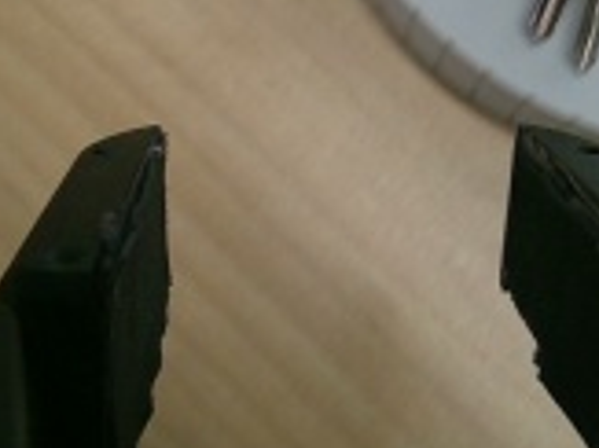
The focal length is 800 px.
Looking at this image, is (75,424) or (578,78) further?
(578,78)

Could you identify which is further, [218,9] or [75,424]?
[218,9]

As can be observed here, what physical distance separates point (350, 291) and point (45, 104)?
8.2 cm

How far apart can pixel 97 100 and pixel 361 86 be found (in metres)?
0.061

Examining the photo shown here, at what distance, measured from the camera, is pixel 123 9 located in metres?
0.186

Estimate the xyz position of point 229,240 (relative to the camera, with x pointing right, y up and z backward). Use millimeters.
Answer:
(-15, -3, -176)

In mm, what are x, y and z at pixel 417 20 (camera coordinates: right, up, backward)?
(26, 45, -174)

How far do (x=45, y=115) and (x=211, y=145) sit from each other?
3.9 cm

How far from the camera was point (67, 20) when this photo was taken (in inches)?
7.29

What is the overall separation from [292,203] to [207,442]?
0.173 feet

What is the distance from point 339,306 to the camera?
0.568 feet

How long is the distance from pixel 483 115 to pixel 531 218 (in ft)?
0.292

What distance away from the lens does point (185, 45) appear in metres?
0.184

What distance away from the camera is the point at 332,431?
16.9cm

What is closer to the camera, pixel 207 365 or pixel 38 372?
pixel 38 372

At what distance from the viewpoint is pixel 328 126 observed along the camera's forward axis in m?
0.180

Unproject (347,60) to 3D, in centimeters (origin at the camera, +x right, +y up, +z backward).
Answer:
(1.1, 3.8, -18.3)

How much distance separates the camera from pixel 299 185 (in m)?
0.178

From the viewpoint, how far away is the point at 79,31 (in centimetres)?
18.5

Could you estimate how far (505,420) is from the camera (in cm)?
16.9

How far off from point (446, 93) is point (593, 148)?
8.9 centimetres
